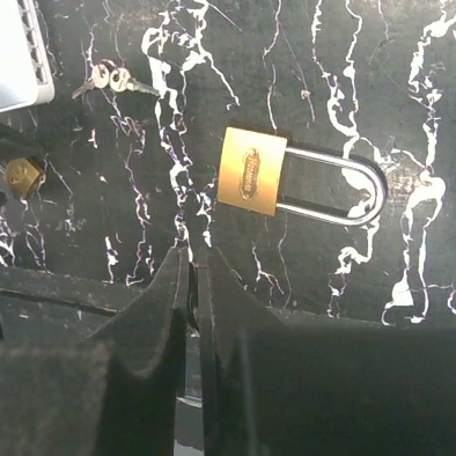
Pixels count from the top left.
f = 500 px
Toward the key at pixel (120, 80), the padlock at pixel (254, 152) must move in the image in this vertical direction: up.
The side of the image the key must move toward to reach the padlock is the right.
